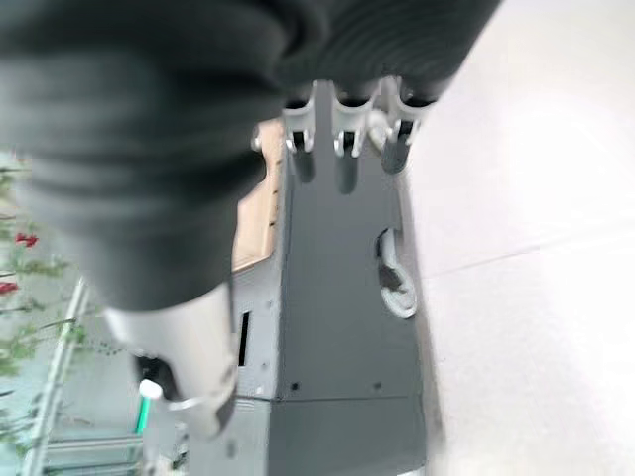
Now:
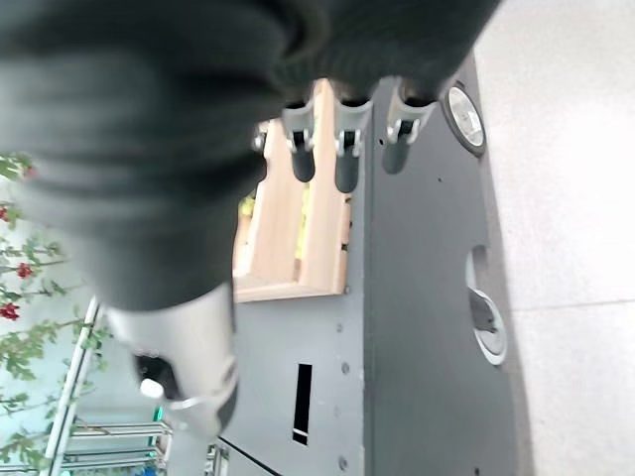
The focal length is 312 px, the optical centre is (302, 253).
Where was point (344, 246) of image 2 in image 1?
[272, 224]
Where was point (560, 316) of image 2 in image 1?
[453, 276]
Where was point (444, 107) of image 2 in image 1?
hidden
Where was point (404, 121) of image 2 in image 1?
on the gripper
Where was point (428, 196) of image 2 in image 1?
hidden
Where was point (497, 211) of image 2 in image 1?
[412, 198]
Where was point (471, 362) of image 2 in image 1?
[380, 313]
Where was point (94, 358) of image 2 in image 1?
[77, 350]
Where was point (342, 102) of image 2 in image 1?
on the gripper
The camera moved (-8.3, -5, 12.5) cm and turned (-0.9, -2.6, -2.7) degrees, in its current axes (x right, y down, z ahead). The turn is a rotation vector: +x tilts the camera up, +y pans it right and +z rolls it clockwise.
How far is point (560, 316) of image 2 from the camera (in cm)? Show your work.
Same point in image 1: (453, 276)
Lens distortion: small
With the camera's turn undone = (453, 276) rotated by (0.9, 2.6, 2.7) degrees = (469, 279)
Shift in x = 469 - 560 = -91 px
Pixels from centre = 469 - 302 = 167 px
Depth = (focal length * move right - pixels from centre * move ahead) / shift = (312 * (-8.3) - 167 * 12.5) / (-91) = (-2589.6 - 2087.5) / (-91) = -4677.1 / (-91) = 51.4 cm
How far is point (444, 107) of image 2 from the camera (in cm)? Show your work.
Same point in image 1: hidden, so can't triangulate
Depth by eye ≈ 63.8 cm
